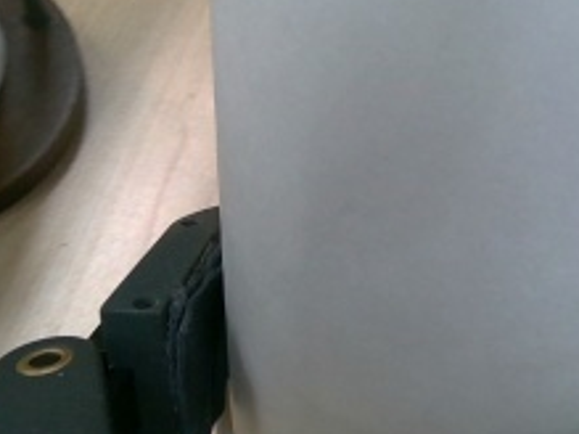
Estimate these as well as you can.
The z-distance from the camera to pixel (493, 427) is 5.0 cm.
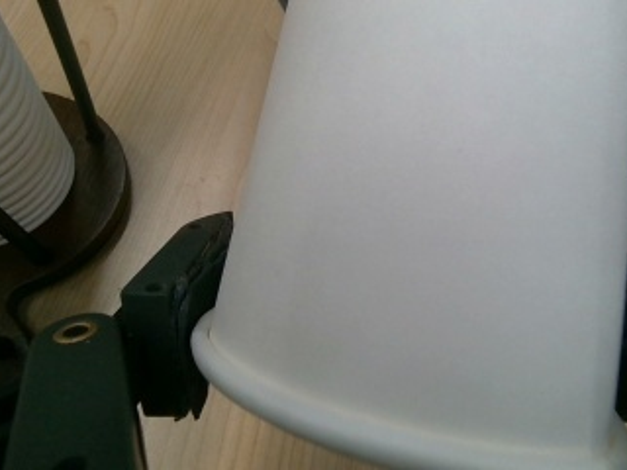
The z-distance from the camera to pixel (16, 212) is 17.1 cm.
